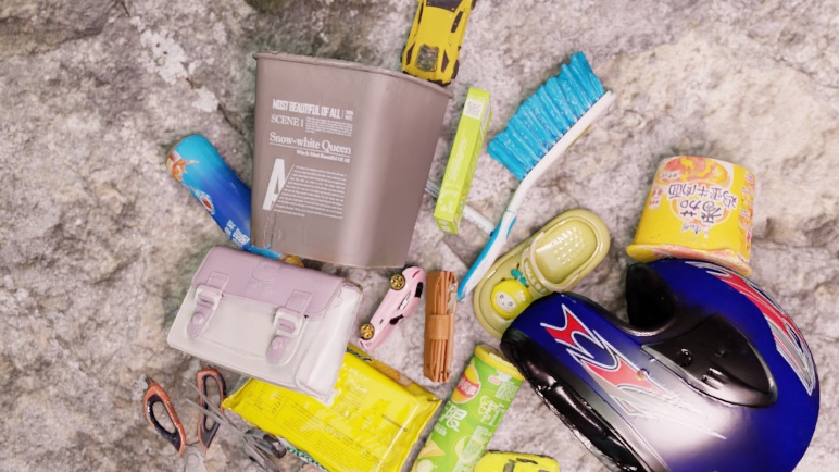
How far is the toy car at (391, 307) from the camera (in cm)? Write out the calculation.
Opposite edges: (420, 266), (367, 351)
Real size: about 12.2 cm
Size in pixels = sqrt((420 - 367)^2 + (351 - 266)^2) = 100 px
Focal length: about 1000 px
Depth = focal length * real size / size in pixels = 1000 * 12.2 / 100 = 122.0 cm
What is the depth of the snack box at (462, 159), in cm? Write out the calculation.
Opposite edges: (483, 89), (441, 230)
Real size: about 17.3 cm
Size in pixels = sqrt((483 - 441)^2 + (230 - 89)^2) = 147 px
Depth = focal length * real size / size in pixels = 1000 * 17.3 / 147 = 117.7 cm
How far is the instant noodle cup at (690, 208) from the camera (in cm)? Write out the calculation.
Opposite edges: (626, 247), (751, 247)
Real size: about 13.9 cm
Size in pixels = 751 - 626 = 125 px
Depth = focal length * real size / size in pixels = 1000 * 13.9 / 125 = 111.2 cm
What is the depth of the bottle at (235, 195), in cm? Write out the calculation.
Opposite edges: (184, 138), (301, 265)
Real size: about 21.7 cm
Size in pixels = sqrt((301 - 184)^2 + (265 - 138)^2) = 173 px
Depth = focal length * real size / size in pixels = 1000 * 21.7 / 173 = 125.4 cm
